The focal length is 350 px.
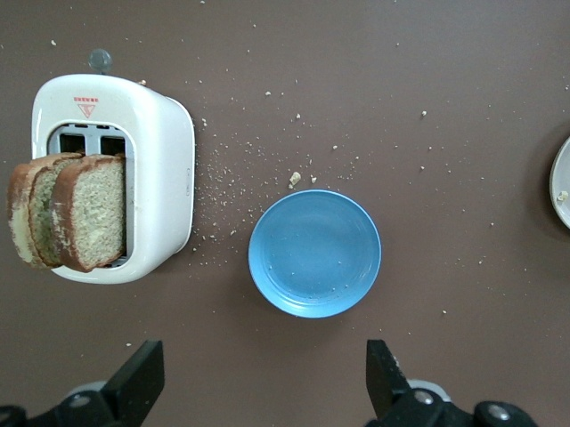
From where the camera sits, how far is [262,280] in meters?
0.522

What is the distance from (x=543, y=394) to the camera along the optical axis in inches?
23.01

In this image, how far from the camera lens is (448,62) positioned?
19.37 inches

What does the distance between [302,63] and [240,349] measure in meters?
0.450

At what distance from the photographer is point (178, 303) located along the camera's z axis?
0.544 metres

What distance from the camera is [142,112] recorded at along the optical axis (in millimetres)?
344

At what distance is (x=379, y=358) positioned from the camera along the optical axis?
0.425ft

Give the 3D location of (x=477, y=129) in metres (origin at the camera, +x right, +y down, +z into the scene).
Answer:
(0.282, -0.131, 0.508)

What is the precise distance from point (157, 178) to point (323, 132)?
0.251m

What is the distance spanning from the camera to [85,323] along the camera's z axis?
54.6 centimetres

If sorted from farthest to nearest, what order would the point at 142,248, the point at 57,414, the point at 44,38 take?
the point at 44,38 > the point at 142,248 > the point at 57,414

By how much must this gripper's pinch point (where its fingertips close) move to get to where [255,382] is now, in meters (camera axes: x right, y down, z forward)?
(-0.044, 0.212, 0.406)

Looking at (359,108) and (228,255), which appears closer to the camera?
(359,108)

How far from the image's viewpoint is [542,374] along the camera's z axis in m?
0.578

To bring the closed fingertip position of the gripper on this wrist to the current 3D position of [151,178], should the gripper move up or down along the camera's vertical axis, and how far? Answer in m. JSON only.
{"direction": "up", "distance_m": 0.103}

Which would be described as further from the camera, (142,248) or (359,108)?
(359,108)

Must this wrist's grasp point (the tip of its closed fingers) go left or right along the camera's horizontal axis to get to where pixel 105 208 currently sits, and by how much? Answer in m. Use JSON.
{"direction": "left", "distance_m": 0.167}

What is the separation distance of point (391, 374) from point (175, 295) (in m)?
0.480

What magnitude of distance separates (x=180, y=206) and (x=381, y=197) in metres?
0.292

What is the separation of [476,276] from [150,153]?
0.508m

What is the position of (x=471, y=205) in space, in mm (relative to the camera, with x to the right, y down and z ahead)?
(282, -19, 527)

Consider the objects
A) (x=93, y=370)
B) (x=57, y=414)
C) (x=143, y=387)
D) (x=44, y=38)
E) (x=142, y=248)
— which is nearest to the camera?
(x=57, y=414)

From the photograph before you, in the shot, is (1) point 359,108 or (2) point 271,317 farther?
(2) point 271,317

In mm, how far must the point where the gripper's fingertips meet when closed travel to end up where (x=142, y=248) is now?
250

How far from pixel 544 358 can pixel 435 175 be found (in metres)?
0.367

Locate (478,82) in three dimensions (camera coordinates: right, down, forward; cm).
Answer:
(27.7, -19.7, 49.7)

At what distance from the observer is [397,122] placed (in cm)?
50.4
